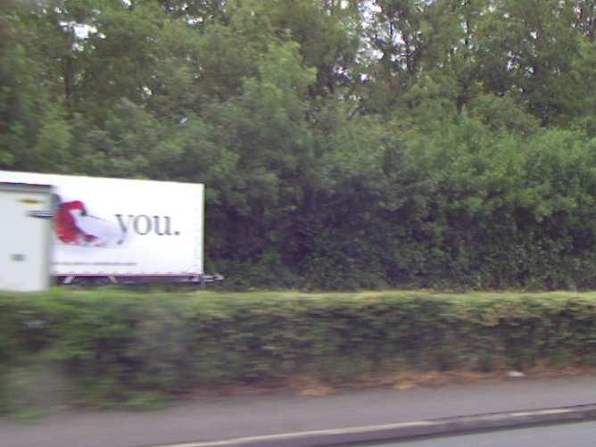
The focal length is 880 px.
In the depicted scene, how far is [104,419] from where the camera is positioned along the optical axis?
729cm

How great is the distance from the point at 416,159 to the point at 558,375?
21.1 m

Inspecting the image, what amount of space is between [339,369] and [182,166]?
59.7 feet

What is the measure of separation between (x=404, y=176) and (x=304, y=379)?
76.8ft

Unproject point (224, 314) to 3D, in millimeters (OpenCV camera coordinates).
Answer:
(-719, 863, 8579)

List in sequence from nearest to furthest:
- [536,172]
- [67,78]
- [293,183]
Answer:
[293,183], [67,78], [536,172]

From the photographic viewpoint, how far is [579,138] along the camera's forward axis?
37711mm

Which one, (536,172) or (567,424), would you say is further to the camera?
(536,172)

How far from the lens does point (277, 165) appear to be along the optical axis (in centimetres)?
2828

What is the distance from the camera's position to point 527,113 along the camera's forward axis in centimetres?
4716

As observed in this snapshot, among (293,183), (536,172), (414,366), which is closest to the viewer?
(414,366)

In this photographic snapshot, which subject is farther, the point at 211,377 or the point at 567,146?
the point at 567,146

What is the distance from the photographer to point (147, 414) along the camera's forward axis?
7.38 m

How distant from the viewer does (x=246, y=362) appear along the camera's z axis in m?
8.76

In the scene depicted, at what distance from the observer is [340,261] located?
30.3m

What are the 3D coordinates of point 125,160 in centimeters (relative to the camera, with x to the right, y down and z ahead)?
(-484, -169, 2471)

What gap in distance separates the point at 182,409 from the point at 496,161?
86.3ft

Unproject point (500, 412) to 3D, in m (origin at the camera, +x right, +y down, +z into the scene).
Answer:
(1.94, 1.74, 8.34)

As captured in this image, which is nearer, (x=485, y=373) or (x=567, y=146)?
(x=485, y=373)

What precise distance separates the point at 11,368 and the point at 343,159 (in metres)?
21.8

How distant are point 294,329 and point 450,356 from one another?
2237 mm

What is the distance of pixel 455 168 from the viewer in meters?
32.0

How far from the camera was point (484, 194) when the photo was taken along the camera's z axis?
32.7 m
